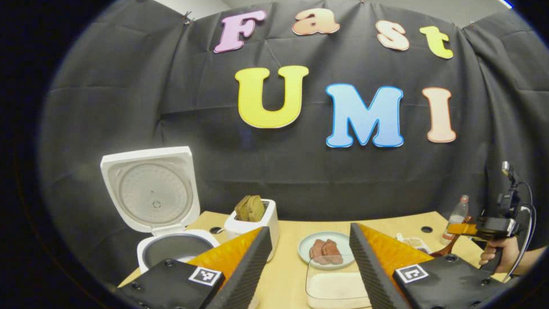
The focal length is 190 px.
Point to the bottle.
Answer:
(456, 218)

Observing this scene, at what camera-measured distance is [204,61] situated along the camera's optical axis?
89.9 cm

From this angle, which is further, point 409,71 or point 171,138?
point 171,138

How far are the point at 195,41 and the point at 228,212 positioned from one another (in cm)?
125.7

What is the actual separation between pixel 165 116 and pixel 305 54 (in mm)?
904

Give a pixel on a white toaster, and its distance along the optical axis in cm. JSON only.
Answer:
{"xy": [255, 223], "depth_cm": 53.0}

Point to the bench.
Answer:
(283,306)

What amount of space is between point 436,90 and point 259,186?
1098 millimetres

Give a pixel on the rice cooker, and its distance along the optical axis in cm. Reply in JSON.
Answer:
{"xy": [167, 226], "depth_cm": 43.9}

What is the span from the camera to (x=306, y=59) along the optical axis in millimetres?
775

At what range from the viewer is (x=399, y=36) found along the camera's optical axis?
596 millimetres

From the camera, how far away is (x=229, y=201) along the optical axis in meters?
0.970

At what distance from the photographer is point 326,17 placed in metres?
0.700

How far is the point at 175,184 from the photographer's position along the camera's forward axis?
0.437 meters

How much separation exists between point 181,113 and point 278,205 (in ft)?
2.644

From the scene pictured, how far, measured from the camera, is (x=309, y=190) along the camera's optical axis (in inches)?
34.01

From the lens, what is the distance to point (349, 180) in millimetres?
804

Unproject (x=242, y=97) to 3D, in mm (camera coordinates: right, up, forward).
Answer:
(-170, 317, 861)

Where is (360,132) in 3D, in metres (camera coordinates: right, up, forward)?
(0.388, 0.114, 0.753)

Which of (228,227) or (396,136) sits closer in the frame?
(228,227)

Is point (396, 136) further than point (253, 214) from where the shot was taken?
Yes
